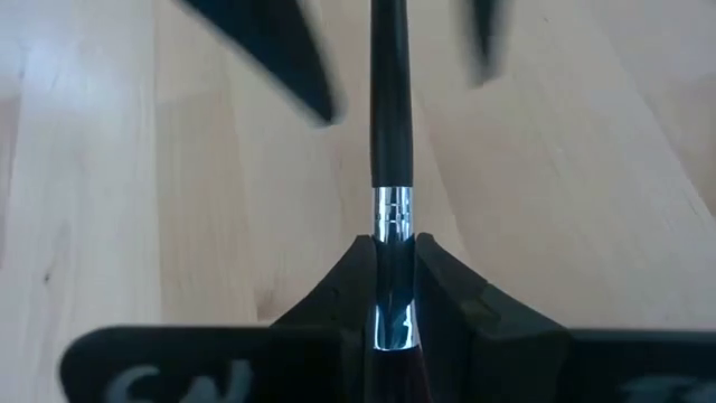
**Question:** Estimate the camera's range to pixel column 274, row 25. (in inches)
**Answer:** ~3.6 in

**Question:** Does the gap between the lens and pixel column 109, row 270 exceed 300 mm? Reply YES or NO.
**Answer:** NO

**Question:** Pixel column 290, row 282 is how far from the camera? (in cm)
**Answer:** ~16.1 cm

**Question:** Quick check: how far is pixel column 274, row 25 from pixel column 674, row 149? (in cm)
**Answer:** ~16.5 cm

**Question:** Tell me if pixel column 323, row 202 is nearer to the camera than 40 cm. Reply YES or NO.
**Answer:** YES

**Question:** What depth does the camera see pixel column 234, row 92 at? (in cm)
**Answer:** ~20.0 cm

